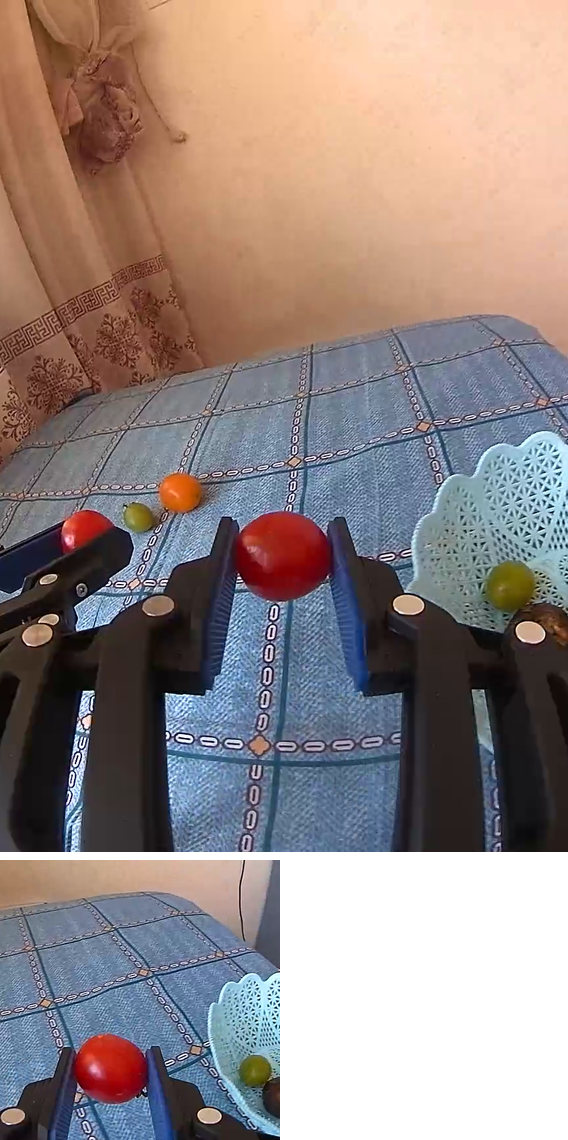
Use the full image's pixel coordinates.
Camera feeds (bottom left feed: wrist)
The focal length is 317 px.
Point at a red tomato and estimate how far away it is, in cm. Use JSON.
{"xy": [110, 1069], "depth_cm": 10.6}
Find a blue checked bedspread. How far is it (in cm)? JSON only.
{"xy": [12, 966], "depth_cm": 41.6}
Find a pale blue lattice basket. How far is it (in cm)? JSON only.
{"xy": [256, 1007], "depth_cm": 30.9}
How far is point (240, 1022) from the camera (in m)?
0.297
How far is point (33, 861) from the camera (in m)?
1.094
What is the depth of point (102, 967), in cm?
41.4
